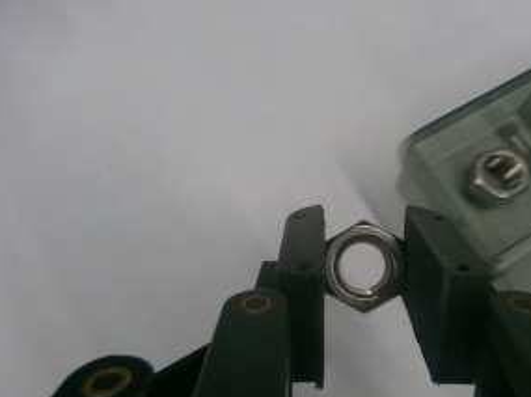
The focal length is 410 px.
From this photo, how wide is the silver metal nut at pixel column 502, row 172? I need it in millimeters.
A gripper closing on the silver metal nut at pixel column 502, row 172 needs an opening of about 20 millimeters.
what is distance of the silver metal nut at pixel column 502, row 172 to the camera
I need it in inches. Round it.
Relative to the camera, the silver metal nut at pixel column 502, row 172 sits at a depth of 6 inches.
